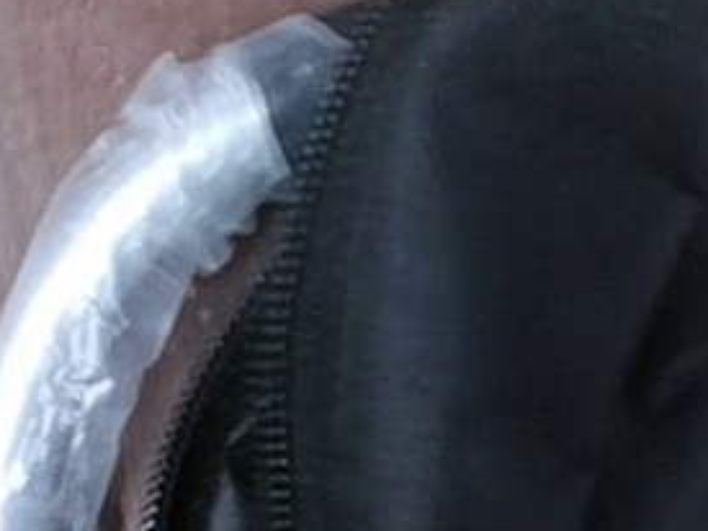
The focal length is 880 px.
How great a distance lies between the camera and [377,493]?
10.1 centimetres

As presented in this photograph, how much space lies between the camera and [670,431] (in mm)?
123

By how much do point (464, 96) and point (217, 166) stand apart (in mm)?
34

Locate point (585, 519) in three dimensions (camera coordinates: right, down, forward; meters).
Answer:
(0.032, 0.036, 0.116)

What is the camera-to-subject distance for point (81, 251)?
10.8 cm

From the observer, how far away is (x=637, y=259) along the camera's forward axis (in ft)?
0.400

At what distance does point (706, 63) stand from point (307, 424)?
8.2cm

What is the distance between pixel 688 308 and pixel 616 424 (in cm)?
2.1

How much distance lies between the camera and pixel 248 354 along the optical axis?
0.104m

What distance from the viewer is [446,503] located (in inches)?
4.08

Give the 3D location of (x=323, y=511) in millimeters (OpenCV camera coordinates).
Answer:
(-4, 29, 100)

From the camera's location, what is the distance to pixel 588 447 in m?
0.117

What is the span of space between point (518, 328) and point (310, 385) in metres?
0.030

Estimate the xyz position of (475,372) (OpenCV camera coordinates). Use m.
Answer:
(0.015, 0.014, 0.109)

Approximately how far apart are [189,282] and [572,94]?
0.195 feet

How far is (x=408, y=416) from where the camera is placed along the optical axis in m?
0.104

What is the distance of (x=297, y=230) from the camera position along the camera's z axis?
11.1cm
